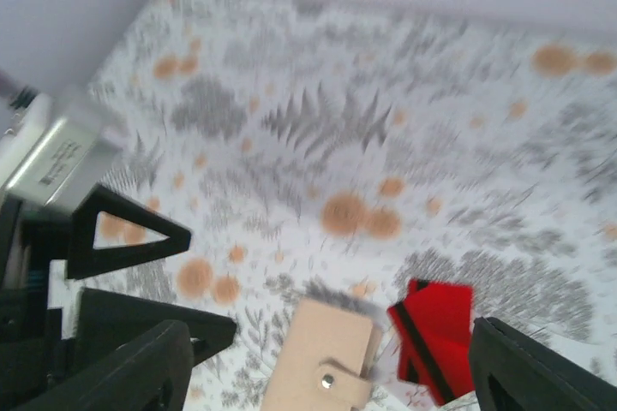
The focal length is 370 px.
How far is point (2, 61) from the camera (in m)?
0.51
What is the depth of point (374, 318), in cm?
32.8
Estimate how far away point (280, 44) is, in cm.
48.4
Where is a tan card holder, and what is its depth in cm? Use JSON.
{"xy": [318, 381], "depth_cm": 30.7}
